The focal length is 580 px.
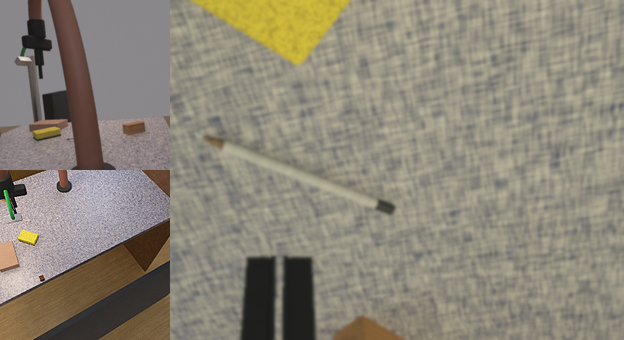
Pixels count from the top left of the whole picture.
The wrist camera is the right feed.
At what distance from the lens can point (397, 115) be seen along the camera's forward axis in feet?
1.071

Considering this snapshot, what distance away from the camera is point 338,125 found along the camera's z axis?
32.5cm

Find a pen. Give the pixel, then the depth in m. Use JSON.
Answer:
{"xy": [300, 174], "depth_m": 0.335}

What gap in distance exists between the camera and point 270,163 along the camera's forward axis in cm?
32.7

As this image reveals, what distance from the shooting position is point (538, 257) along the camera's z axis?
0.411 metres

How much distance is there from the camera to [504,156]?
1.162ft

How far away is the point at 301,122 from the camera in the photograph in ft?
1.051
